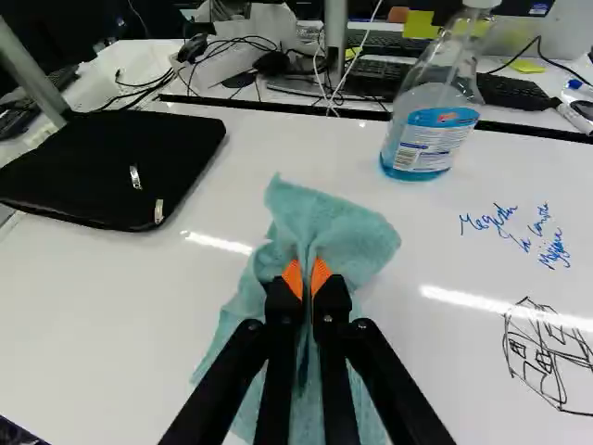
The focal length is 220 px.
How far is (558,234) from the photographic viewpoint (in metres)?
0.302

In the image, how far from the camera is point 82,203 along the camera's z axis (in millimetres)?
298

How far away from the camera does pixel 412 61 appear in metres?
0.605

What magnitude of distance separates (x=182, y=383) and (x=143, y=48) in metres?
1.154

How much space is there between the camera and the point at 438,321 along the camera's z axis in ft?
0.812

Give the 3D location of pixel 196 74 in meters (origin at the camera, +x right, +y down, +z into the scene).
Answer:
(-0.265, -0.380, 0.535)

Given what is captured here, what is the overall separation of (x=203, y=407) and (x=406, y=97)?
355 millimetres

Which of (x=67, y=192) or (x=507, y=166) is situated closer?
(x=67, y=192)

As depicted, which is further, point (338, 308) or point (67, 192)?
point (67, 192)

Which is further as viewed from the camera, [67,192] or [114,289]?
[67,192]

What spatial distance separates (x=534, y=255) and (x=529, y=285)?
0.160 feet

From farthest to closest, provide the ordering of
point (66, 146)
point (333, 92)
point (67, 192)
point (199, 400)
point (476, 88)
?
point (333, 92), point (66, 146), point (67, 192), point (476, 88), point (199, 400)

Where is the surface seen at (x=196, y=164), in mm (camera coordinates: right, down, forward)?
(-185, -112, 377)

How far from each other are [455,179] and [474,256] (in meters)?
0.144

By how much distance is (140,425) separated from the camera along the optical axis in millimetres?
204

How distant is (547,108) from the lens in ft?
1.462

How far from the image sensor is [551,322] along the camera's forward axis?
24.1 centimetres

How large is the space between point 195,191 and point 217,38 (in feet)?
1.679

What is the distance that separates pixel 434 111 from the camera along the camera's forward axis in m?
0.277

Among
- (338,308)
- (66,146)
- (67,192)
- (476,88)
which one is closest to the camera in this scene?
(338,308)

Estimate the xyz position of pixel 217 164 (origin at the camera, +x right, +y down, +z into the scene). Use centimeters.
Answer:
(-16.2, -12.2, 40.9)

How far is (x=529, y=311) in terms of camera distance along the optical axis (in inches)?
9.76

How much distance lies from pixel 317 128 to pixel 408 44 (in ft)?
1.475
